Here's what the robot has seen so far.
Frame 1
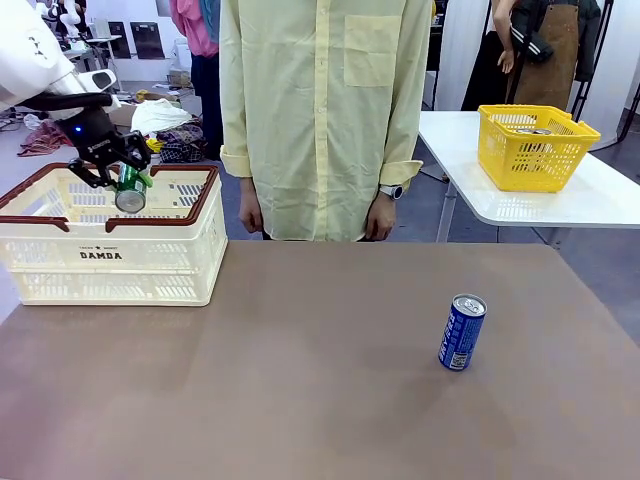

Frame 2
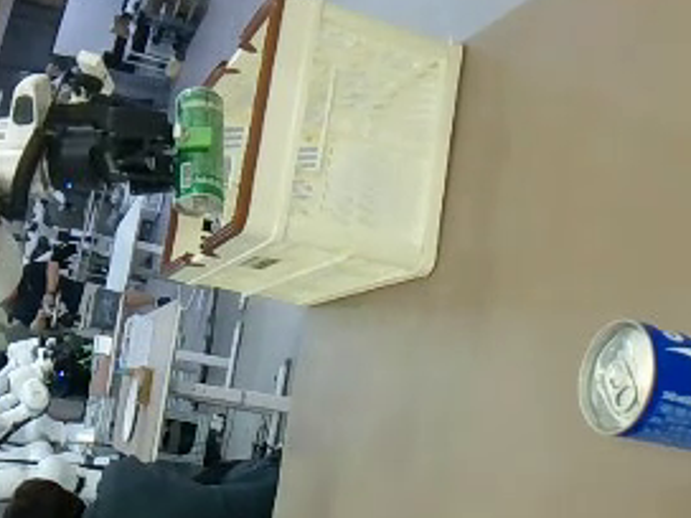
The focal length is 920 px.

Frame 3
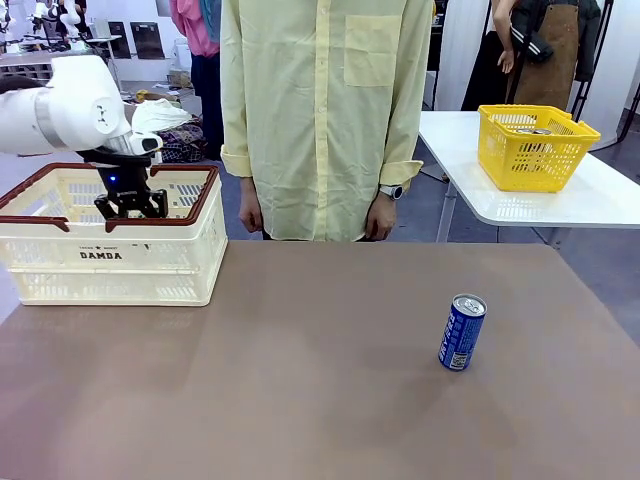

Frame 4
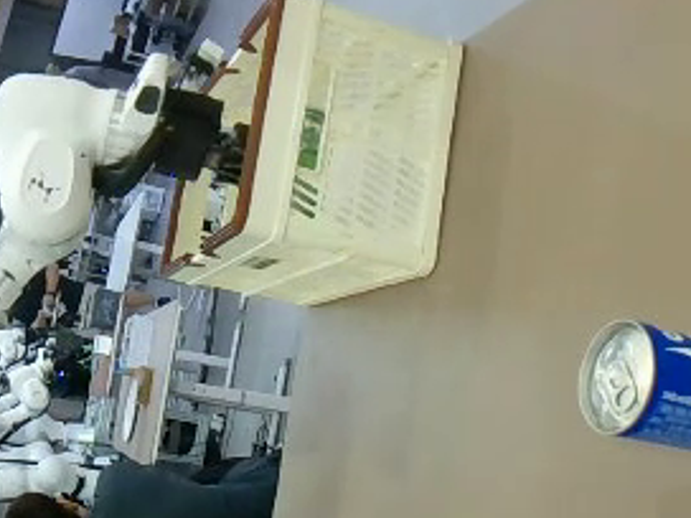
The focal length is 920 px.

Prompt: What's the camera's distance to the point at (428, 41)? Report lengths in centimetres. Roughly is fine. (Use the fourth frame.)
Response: 93

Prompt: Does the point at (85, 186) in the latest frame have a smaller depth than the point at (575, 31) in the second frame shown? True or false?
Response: false

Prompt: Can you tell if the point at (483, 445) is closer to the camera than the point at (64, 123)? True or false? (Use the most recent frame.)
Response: true

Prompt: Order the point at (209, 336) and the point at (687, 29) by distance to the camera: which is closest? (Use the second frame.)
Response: point at (687, 29)

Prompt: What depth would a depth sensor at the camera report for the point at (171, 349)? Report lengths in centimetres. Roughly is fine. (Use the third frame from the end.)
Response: 296

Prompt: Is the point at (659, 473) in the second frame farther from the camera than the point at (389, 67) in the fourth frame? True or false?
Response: false

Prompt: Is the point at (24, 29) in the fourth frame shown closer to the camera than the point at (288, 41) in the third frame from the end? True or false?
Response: false

